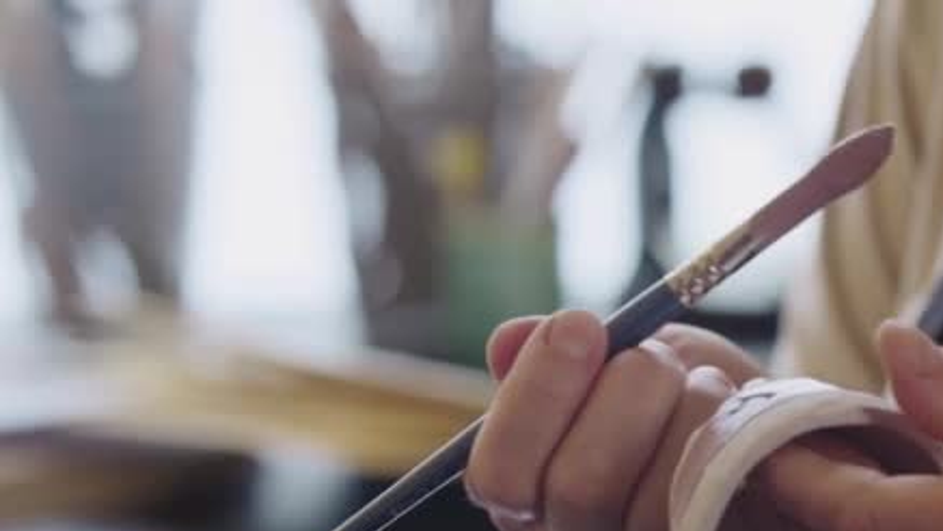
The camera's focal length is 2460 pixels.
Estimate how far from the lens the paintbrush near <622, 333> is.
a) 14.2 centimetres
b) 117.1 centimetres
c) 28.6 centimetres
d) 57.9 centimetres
d) 57.9 centimetres
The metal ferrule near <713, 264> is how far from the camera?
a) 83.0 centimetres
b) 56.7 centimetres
b) 56.7 centimetres
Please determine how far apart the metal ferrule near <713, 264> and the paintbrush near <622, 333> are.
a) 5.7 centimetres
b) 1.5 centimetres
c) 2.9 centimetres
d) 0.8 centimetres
c) 2.9 centimetres
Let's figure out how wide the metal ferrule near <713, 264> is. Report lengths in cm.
0.7 centimetres
